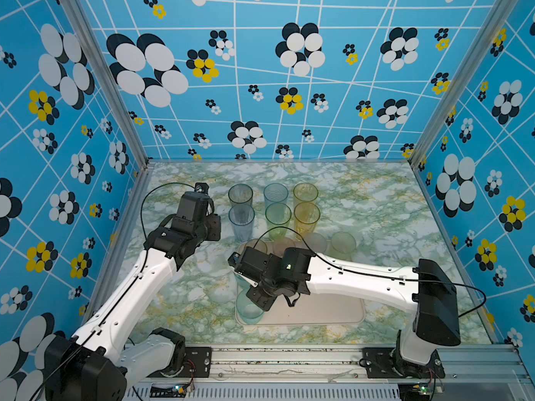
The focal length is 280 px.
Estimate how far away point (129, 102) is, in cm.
104.6
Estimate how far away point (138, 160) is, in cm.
123.2
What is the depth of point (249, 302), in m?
0.671
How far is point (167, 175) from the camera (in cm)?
118.6
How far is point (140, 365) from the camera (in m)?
0.529
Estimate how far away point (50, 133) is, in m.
0.733
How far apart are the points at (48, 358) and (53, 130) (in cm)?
56.8
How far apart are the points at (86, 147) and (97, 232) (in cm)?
27.9
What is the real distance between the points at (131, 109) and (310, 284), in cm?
93.3
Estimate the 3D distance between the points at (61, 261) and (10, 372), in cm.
25.5
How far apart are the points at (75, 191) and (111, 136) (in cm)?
29.2
